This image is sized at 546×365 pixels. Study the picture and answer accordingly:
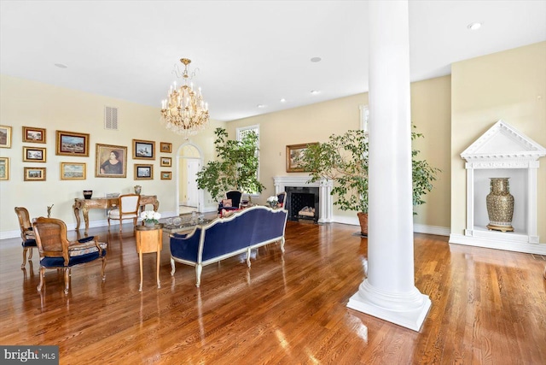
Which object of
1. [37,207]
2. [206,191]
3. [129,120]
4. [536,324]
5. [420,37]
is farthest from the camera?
[206,191]

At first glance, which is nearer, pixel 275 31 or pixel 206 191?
pixel 275 31

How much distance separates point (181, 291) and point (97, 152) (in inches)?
228

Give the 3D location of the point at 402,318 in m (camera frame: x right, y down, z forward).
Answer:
(1.18, 1.24, 2.35)

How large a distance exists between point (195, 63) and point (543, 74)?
6253mm

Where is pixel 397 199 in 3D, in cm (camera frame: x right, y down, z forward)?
(121, 17, 250)

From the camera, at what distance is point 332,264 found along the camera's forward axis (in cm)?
397

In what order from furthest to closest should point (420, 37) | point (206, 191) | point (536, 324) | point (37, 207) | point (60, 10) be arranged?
point (206, 191), point (37, 207), point (420, 37), point (60, 10), point (536, 324)

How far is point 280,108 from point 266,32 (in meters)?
4.44

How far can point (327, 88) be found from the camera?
6.60 m

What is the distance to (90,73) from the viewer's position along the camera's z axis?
5488 millimetres

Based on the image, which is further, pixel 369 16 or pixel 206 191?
pixel 206 191

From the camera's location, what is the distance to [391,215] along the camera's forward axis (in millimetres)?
2502

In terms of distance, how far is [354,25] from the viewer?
3.88 m

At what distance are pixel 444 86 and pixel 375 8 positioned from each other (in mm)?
4299

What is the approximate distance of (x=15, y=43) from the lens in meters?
4.29

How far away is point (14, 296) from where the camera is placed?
9.66 ft

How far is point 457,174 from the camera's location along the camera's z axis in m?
5.18

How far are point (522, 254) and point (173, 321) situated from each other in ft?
18.3

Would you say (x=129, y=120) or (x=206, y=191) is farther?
(x=206, y=191)

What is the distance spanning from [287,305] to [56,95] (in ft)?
24.2

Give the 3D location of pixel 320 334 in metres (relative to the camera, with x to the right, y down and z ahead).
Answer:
(0.41, 1.30, 2.21)

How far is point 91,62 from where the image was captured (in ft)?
16.4
